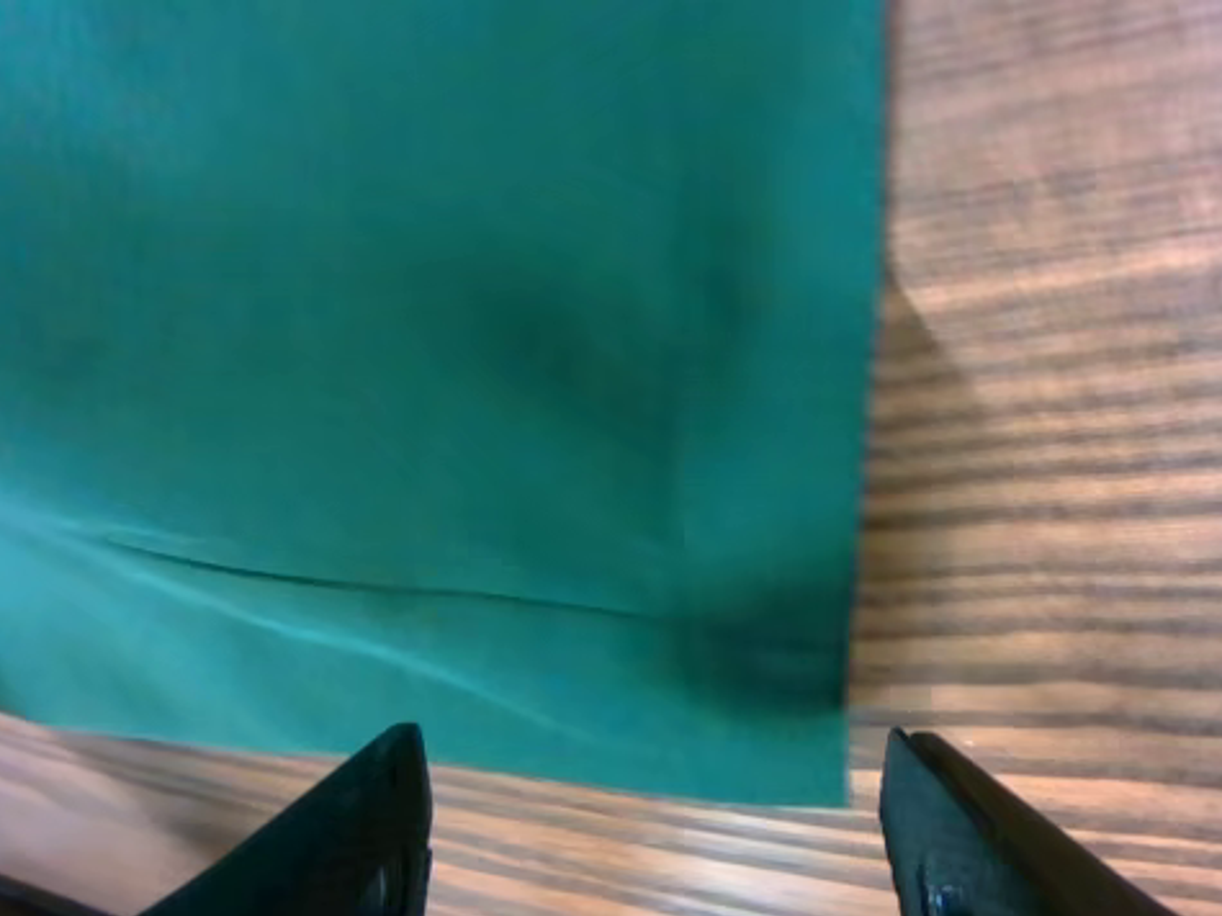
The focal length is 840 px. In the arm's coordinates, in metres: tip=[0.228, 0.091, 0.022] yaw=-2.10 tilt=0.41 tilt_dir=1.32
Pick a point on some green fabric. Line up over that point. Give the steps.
Green fabric: at (366, 297)
Going straight down, the gripper lands at: (766, 591)
Gap right in the picture ≈ -0.063 m
Gap up in the picture ≈ 0.036 m
Picture right, in the arm's axes = (cos(yaw), sin(yaw)) = (cos(-2.10), sin(-2.10)) = (-0.505, -0.863)
Picture up, in the arm's axes = (-sin(yaw), cos(yaw)) = (0.863, -0.505)
Move = gap right × picture right + gap up × picture up = -0.063 × (-0.505, -0.863) + 0.036 × (0.863, -0.505) = (0.063, 0.036) m
New position = tip + move = (0.228, 0.091) + (0.063, 0.036) = (0.291, 0.127) m
Distance to move = √(0.063² + 0.036²) = 0.073 m
Lined up before moving (within 0.02 m)? 0.073 ≥ 0.02, so no
